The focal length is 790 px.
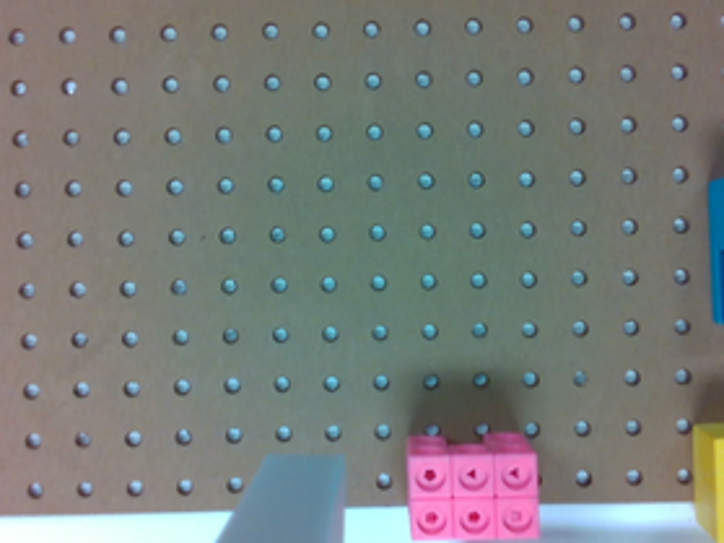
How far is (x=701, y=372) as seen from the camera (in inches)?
15.72

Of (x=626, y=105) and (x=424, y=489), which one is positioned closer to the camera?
(x=424, y=489)

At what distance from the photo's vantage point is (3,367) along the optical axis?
1.346ft

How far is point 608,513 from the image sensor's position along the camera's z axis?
0.405 metres

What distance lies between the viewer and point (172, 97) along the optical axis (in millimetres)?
404

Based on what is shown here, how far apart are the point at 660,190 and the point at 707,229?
30 mm

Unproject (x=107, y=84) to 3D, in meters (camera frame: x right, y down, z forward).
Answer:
(-0.127, -0.094, 0.405)

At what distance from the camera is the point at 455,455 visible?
365 millimetres

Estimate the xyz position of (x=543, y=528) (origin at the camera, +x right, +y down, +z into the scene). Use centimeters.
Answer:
(9.3, 13.1, 40.6)

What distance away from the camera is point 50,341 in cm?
40.9

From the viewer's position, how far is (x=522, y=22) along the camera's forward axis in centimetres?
39.9

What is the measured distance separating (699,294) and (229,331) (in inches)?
9.34

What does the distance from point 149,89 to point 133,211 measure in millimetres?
62

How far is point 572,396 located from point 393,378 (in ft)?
0.299

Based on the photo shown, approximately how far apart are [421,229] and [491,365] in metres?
0.077

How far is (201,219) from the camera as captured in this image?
0.405 metres

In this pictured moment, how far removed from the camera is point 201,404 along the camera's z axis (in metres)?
0.407

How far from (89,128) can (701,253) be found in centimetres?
31.3

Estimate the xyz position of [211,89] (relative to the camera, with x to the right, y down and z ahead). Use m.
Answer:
(-0.075, -0.091, 0.403)
